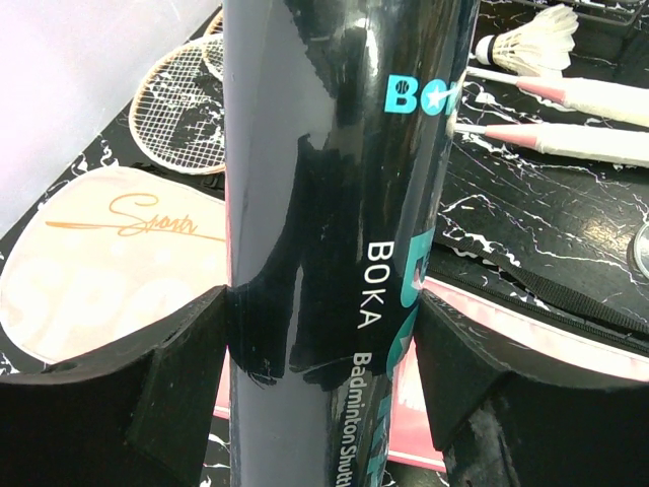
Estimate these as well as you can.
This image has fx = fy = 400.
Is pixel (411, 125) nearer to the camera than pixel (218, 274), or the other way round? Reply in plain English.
pixel (411, 125)
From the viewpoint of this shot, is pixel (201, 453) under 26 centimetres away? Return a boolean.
True
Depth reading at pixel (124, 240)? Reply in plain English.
46 centimetres, roughly.
